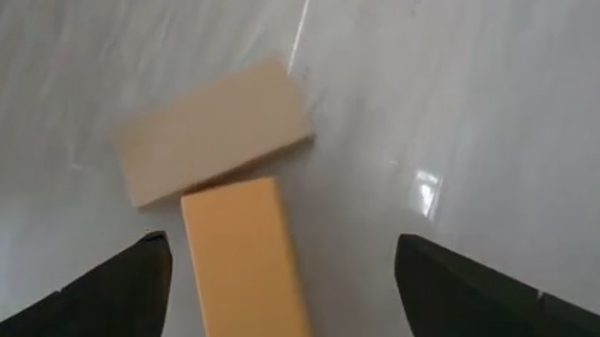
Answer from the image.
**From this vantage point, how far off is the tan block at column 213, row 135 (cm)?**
14.2 cm from the camera.

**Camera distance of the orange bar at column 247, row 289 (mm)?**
Looks like 133 mm.

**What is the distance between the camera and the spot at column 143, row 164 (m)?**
That's 0.141 m.

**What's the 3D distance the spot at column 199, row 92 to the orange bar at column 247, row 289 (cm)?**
6.3 cm

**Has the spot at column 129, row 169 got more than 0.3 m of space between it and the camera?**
No.

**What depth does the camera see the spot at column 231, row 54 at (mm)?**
160 mm.

